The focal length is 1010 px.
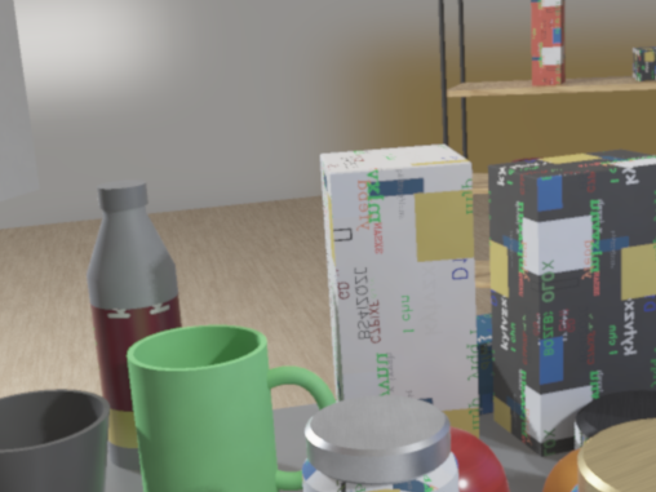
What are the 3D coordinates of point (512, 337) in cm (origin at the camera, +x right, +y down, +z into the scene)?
(11.4, 5.7, 62.7)

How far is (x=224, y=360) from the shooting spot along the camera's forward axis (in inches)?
22.40

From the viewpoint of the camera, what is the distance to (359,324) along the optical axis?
52.2 centimetres

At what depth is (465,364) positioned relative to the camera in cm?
53.2

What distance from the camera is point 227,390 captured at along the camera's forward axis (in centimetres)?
50.5

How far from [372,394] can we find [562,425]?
0.475ft

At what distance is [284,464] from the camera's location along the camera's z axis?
24.54 inches

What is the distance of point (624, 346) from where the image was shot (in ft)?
2.01

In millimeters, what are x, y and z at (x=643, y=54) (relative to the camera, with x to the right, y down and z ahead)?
(708, -428, 2300)

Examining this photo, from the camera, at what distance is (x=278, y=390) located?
2.55m

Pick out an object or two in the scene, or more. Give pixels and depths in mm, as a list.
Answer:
- box (403, 276): 518 mm

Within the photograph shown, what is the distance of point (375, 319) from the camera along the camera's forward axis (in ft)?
1.71
